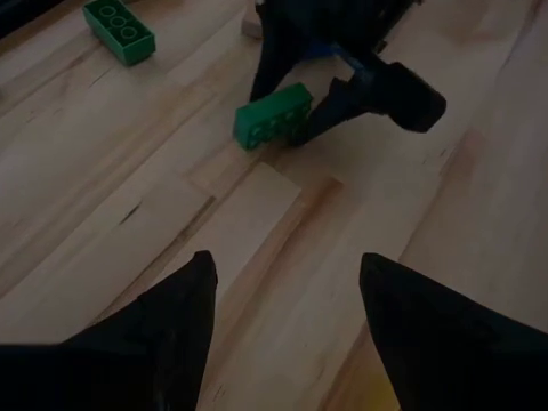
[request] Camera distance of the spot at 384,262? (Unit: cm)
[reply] approximately 10.1 centimeters
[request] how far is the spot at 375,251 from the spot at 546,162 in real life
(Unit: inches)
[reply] approximately 8.3 inches
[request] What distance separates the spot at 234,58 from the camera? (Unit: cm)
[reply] approximately 35.1 centimeters
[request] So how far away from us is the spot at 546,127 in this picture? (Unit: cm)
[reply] approximately 38.4 centimeters
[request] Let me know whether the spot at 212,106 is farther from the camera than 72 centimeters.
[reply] no
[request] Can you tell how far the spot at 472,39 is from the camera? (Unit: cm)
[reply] approximately 42.4 centimeters
